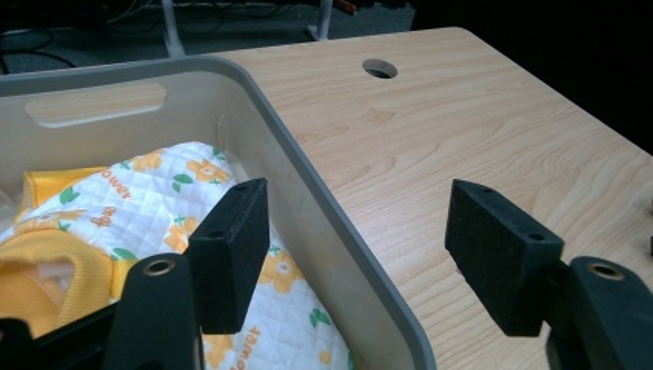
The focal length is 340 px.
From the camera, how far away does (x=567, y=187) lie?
360 mm

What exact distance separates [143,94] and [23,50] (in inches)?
60.93

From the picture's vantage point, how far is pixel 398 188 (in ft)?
1.041

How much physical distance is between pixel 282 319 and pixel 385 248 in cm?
11.2

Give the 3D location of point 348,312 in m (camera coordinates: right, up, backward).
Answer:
(0.012, -0.072, -0.189)

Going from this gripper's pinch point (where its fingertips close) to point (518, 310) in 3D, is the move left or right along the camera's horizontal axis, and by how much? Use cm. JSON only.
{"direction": "right", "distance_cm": 3.2}

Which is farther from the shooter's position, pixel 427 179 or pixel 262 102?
pixel 427 179

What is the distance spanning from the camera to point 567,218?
32.9 centimetres

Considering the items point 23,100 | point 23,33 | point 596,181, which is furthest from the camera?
point 23,33

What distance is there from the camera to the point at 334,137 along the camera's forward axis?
0.349 meters

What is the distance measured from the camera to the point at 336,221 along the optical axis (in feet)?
0.582

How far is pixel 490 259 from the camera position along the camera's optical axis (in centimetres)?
8.0

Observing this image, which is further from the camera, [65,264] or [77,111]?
[77,111]

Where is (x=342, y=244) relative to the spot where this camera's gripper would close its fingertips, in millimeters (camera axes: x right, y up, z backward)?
(-1, -24, -64)

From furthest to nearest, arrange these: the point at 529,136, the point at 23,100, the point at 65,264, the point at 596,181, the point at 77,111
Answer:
the point at 529,136 → the point at 596,181 → the point at 77,111 → the point at 23,100 → the point at 65,264

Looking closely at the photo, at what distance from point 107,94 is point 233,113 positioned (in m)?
0.089

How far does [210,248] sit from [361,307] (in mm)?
124

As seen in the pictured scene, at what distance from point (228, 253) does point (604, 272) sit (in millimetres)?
74

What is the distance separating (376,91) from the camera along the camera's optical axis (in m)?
0.416

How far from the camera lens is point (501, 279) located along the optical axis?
0.250 ft

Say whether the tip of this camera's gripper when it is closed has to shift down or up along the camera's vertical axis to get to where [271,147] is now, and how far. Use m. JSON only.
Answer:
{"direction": "up", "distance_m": 0.033}

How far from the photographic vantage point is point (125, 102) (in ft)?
0.813

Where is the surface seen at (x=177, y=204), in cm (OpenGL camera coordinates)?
(-10.0, -1.3, -22.4)

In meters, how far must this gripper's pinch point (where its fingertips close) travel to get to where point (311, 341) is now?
0.109

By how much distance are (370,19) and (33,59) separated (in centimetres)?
172.5

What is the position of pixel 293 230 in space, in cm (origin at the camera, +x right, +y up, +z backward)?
(-2.3, -3.1, -23.1)

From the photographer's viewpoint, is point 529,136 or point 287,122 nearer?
point 287,122
